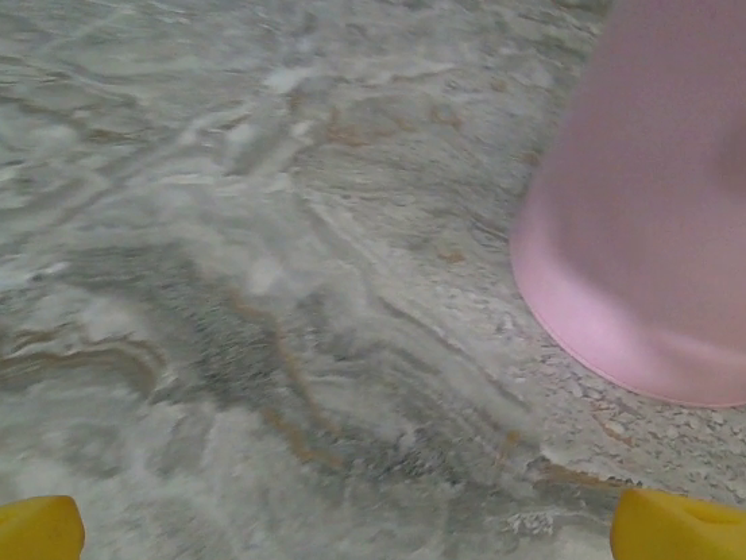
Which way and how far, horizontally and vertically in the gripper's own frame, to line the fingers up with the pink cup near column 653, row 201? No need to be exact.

70 mm to the right and 45 mm up

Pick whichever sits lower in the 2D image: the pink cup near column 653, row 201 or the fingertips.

the fingertips

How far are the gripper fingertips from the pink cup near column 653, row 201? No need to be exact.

99 mm

